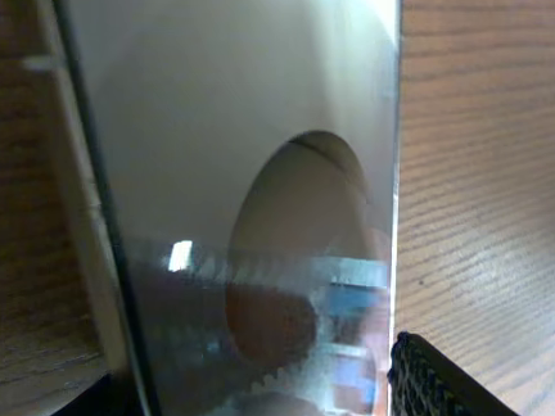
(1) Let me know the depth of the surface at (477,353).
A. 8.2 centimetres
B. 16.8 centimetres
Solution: B.
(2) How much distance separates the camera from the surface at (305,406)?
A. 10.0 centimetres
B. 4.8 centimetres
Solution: A.
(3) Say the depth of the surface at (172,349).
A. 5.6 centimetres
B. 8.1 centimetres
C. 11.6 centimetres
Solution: B.
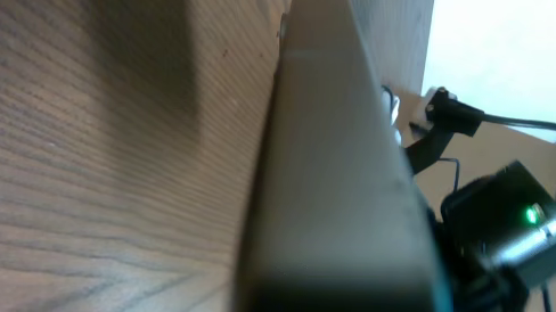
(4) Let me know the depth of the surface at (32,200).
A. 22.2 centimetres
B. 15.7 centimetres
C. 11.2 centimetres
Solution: B.
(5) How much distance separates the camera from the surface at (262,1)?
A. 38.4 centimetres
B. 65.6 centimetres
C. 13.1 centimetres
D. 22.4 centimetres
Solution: D.
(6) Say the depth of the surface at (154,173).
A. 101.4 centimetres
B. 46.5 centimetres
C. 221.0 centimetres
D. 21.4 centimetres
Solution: D.
